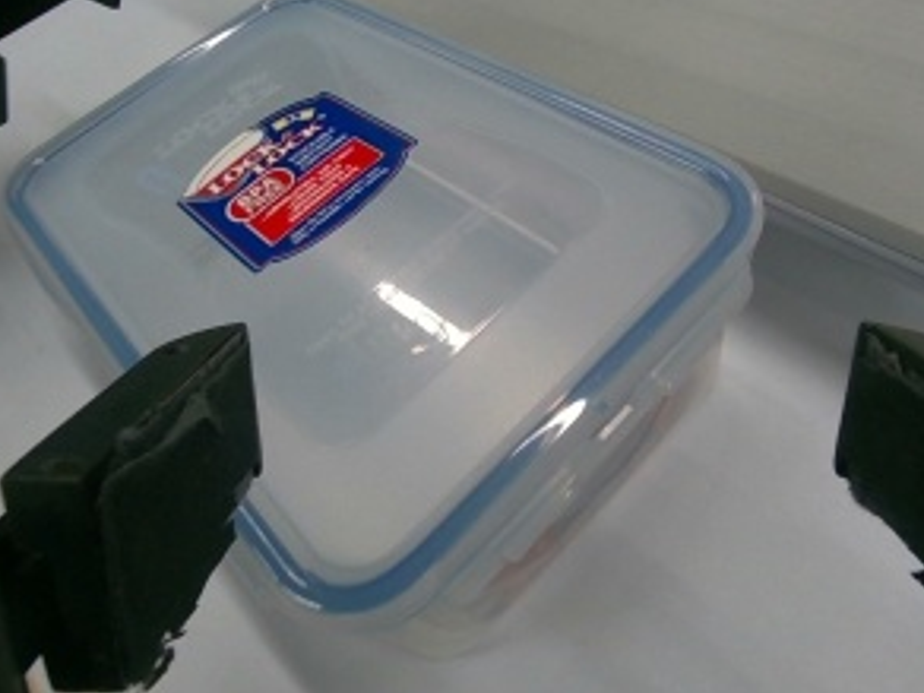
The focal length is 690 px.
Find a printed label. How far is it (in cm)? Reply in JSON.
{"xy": [305, 166], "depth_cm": 17.7}
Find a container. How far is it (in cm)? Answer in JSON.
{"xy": [469, 245], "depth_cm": 15.0}
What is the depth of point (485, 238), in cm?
15.0
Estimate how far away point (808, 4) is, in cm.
25.4
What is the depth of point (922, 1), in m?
0.241
